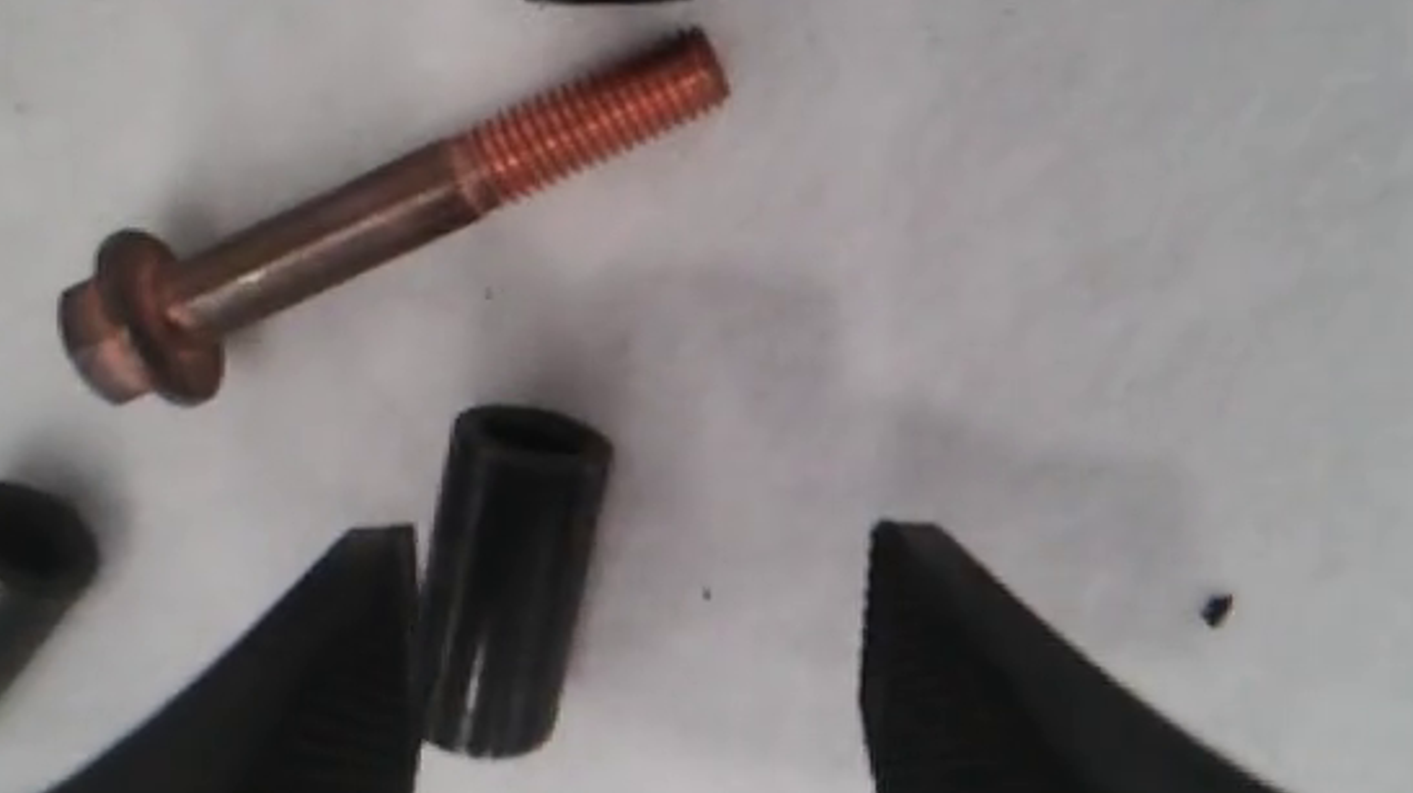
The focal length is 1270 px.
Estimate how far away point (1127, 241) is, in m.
0.13
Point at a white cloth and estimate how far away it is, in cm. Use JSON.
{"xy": [1091, 104], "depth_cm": 12.9}
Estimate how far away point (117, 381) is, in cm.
13.2
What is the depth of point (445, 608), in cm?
13.4
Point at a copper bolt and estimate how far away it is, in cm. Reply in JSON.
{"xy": [381, 220], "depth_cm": 13.0}
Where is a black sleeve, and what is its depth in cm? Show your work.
Pixel: (510, 582)
Edges: (470, 756), (539, 409)
Span in pixels = sqrt((539 - 470)^2 + (756 - 409)^2) = 354 px
Actual span: about 3.7 cm
Depth = focal length * actual span / span in pixels = 1270 * 3.7 / 354 = 13.3 cm
